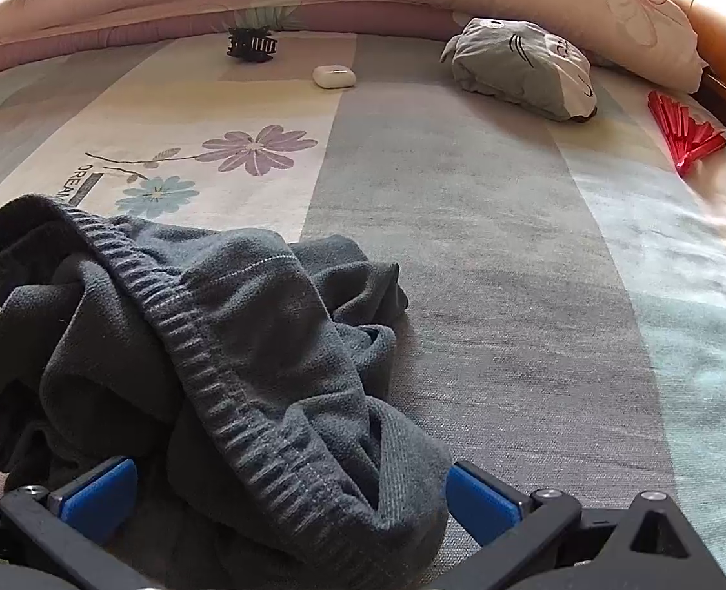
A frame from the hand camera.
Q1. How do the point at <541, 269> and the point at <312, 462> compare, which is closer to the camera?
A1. point at <312, 462>

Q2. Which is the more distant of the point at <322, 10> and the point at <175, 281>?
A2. point at <322, 10>

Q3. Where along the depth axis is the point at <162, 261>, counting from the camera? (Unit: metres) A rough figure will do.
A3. 0.18

